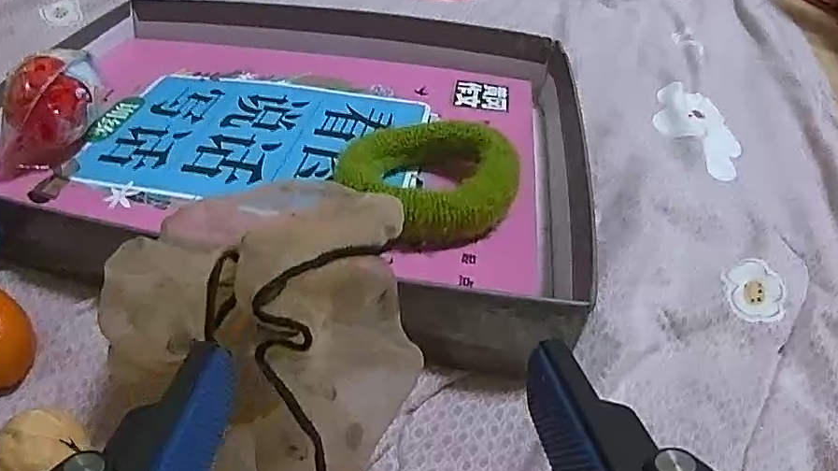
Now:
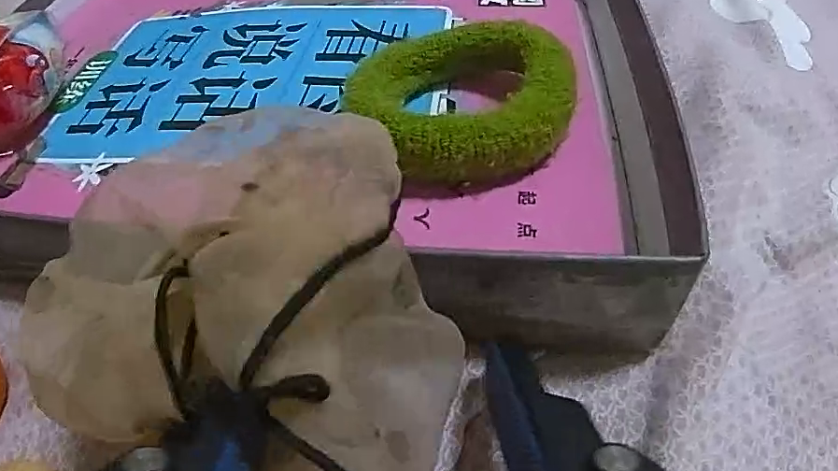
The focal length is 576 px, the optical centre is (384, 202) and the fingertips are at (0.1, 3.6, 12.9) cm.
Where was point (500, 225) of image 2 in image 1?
[446, 274]
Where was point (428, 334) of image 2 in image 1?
[394, 348]
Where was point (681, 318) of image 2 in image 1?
[576, 355]
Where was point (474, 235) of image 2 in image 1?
[424, 275]
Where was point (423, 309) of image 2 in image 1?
[396, 326]
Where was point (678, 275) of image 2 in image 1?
[572, 314]
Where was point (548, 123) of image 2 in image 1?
[492, 205]
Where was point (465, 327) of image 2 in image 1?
[419, 344]
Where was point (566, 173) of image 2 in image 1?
[503, 243]
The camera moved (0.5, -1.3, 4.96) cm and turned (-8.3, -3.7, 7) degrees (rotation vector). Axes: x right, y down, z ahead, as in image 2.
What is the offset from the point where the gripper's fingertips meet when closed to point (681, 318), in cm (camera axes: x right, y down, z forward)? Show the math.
In image 1: (576, 355)
Lens distortion: noticeable, but triangulation still works here
Without the rotation = (576, 355) rotated by (8.3, 3.7, -7) degrees = (625, 245)
Disparity in y = 245 - 318 = -73 px
Pixels from centre = 245 - 202 = 43 px
Depth = (focal length × move down - pixels from centre × move ahead) / disparity = (576 × (-1.3) - 43 × 4.96) / (-73) = (-748.8 - 213.28) / (-73) = -962.08 / (-73) = 13.2 cm
Right of the camera ≈ 7.7 cm
Down from the camera ≈ 3.0 cm
From the fingertips = (right, down, depth) - fingertips = (7.7, 3.0, 13.2) - (0.1, 3.6, 12.9) = (7.6, -0.6, 0.3) cm
Between the fingers? no
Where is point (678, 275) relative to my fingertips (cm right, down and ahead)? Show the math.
In image 1: (572, 314)
Lens distortion: noticeable, but triangulation still works here
Without the rotation = (572, 314) rotated by (8.3, 3.7, -7) degrees = (618, 205)
Disparity in y = 205 - 275 = -70 px
Pixels from centre = 205 - 202 = 3 px
Depth = (focal length × move down - pixels from centre × move ahead) / disparity = (576 × (-1.3) - 3 × 4.96) / (-70) = (-748.8 - 14.88) / (-70) = -763.68 / (-70) = 10.9 cm
Right of the camera ≈ 6.2 cm
Down from the camera ≈ 1.5 cm
From the fingertips = (right, down, depth) - fingertips = (6.2, 1.5, 10.9) - (0.1, 3.6, 12.9) = (6.1, -2.1, -2.0) cm
Between the fingers? no
